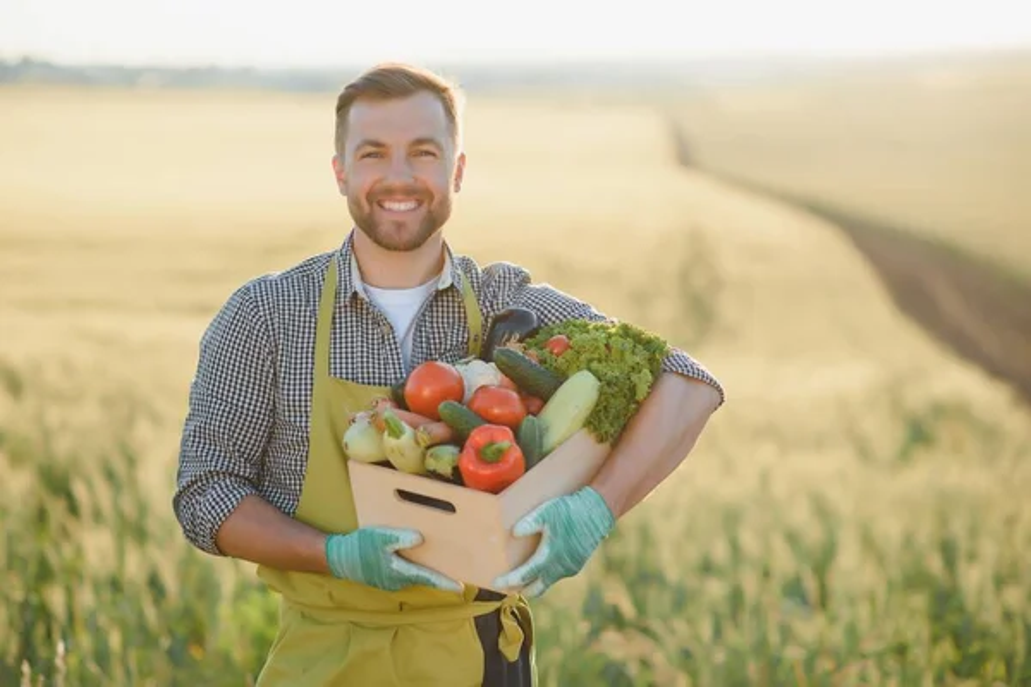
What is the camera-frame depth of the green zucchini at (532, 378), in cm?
251.8
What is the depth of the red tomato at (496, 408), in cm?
242.6
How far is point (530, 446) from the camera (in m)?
2.443
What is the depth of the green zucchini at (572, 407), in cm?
247.7
